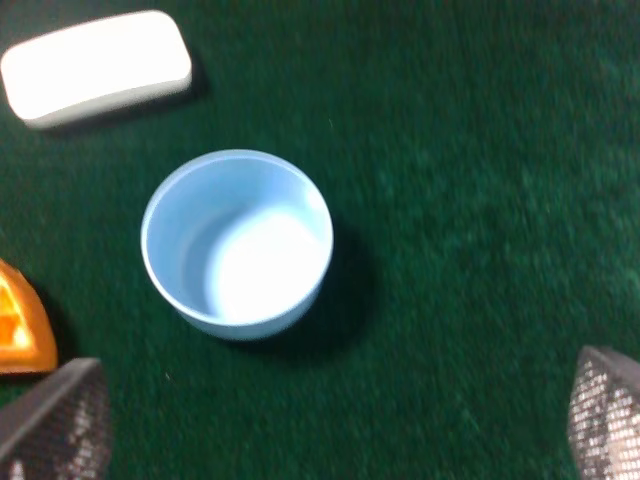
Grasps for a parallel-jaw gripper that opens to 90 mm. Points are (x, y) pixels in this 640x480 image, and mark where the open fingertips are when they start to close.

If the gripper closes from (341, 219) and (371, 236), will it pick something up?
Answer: No

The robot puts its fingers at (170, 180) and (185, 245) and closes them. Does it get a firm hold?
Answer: No

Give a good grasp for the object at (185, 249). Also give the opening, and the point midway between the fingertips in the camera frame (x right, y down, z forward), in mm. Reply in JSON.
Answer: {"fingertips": [[138, 199], [226, 214]], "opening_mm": 59, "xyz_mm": [-93, -22, 406]}

